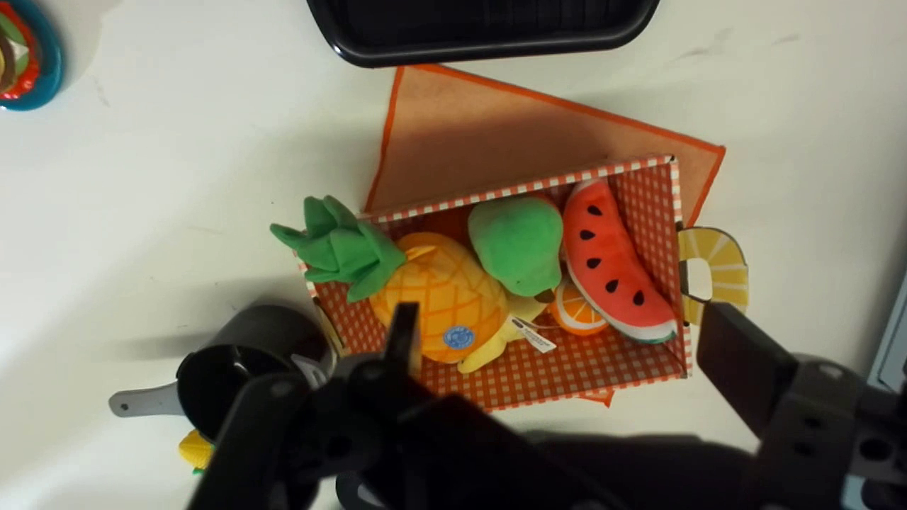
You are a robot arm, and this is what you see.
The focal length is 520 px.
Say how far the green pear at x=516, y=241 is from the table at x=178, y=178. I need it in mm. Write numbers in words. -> three hundred one millimetres
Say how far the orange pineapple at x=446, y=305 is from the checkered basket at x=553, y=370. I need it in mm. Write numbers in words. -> one hundred thirty-one millimetres
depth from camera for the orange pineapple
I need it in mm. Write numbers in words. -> three hundred forty-five millimetres
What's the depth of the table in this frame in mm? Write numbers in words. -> four hundred forty-three millimetres
